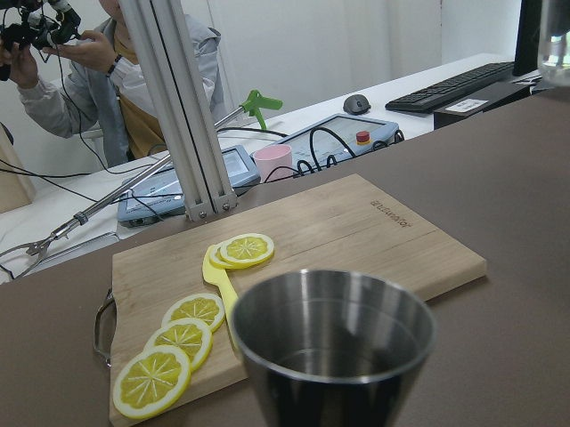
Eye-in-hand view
Q: Let me know how far beyond the spot at 92,196 the spot at 437,43 sits along the viewing direction. (Unit: m) Leave out the unit.
A: 1.103
Q: What's the length of the vector from the spot at 370,400 to the spot at 464,56? (Unit: m) Leave out the unit.
A: 2.235
Q: Give me the depth of the spot at 296,150. (Unit: m) Leave out the unit.
A: 0.933
Q: Estimate how far from the lens the spot at 370,400 is. (Unit: m) Leave out the unit.
A: 0.127
Q: Between the spot at 464,56 and the spot at 183,259, which is at greater depth?
A: spot at 464,56
Q: What's the straight distance from the spot at 437,43 over to the spot at 486,124? (Unit: m) Leave out the unit.
A: 1.674
Q: Depth reading at the spot at 486,124? (Unit: m) Leave out the unit.
A: 0.673
